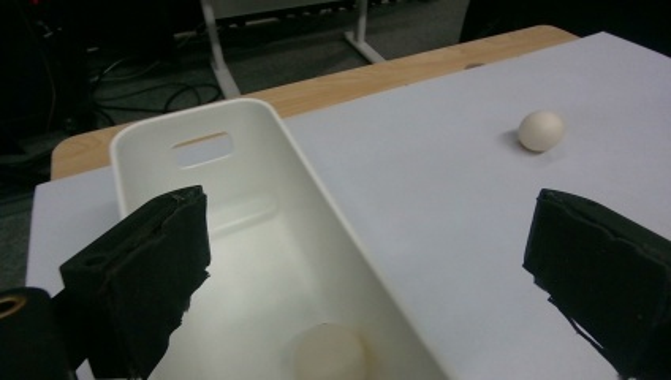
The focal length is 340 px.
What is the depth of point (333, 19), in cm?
218.2
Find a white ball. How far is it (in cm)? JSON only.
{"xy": [542, 129], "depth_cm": 32.9}
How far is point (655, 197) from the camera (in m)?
0.312
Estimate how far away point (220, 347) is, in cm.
21.4
